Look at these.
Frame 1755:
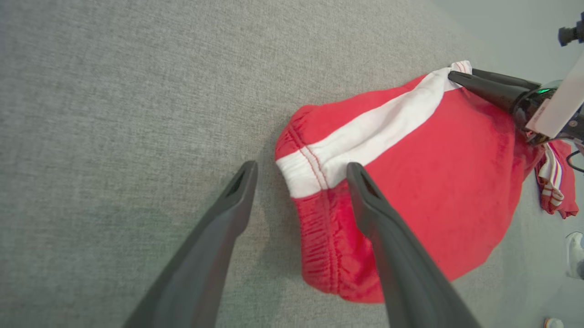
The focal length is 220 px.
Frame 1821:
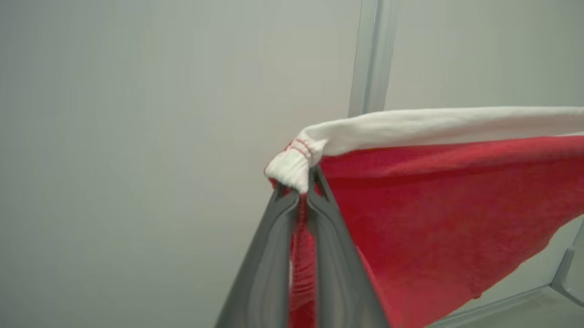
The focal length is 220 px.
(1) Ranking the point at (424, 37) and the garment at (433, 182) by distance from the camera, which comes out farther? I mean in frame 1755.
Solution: From the camera's viewpoint, the farther of the point at (424, 37) and the garment at (433, 182) is the point at (424, 37).
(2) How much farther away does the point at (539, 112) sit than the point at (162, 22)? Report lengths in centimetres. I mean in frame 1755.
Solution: The point at (539, 112) sits deeper in the scene than the point at (162, 22), by 7.4 cm.
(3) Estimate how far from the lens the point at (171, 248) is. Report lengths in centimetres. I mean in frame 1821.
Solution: From where the picture was taken, the point at (171, 248) is about 36.6 cm away.
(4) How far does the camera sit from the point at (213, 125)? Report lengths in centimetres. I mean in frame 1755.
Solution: The camera sees the point at (213, 125) at a depth of 12.2 cm.
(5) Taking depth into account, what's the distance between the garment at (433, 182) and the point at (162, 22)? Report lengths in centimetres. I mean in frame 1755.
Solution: Going straight from the garment at (433, 182) to the point at (162, 22) covers 20.8 cm.
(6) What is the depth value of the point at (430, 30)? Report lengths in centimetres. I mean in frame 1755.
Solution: From the lens, the point at (430, 30) is about 27.5 cm away.
